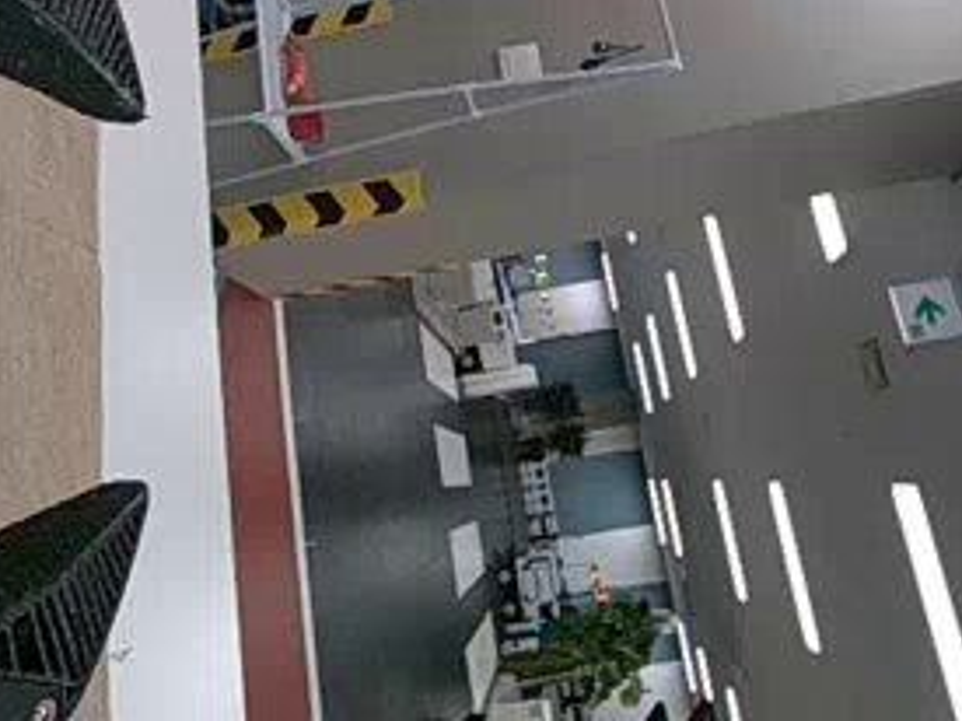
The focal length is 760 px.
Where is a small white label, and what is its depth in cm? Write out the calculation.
Position in the image: (932, 320)
Edges: (897, 319), (959, 306)
Size in pixels = √((959 − 897)² + (319 − 306)²) = 63 px
Actual size ≈ 23.0 cm
Distance = focal length × actual size ÷ size in pixels = 760 × 23.0 ÷ 63 = 277.5 cm
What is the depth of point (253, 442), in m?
2.816
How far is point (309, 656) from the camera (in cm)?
294.8
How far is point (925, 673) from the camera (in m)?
3.842
